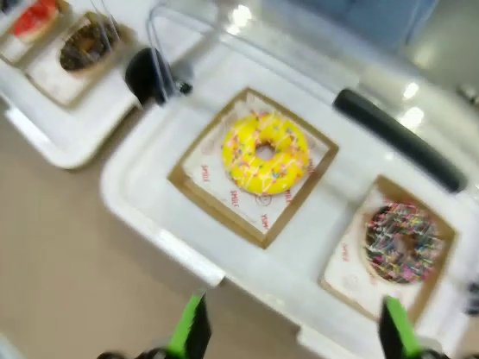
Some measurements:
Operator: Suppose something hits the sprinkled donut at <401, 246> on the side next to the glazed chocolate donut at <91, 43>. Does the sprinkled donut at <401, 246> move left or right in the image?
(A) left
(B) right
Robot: (B)
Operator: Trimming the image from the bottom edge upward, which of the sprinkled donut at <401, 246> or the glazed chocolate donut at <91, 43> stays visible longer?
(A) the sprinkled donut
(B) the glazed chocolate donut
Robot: (B)
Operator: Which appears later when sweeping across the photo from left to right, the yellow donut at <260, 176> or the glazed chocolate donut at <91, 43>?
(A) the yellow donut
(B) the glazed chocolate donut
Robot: (A)
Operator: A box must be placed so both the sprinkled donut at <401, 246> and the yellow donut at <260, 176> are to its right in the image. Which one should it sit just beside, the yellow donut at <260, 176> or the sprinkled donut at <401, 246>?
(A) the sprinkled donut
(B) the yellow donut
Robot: (B)
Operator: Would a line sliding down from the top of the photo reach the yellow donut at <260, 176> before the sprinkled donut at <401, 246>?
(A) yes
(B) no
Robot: (A)
